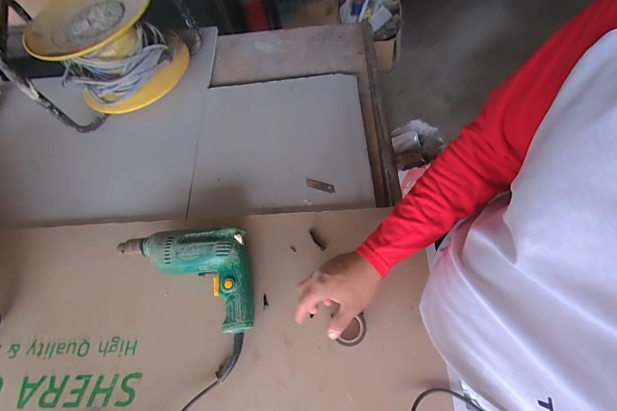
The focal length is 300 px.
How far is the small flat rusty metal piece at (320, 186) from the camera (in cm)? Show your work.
Opposite edges: (305, 181), (335, 190)
Actual size ≈ 6.2 cm
Size in pixels = √((335 - 305)² + (190 - 181)²) = 31 px
Depth = focal length · actual size / size in pixels = 300 · 6.2 / 31 = 60.0 cm
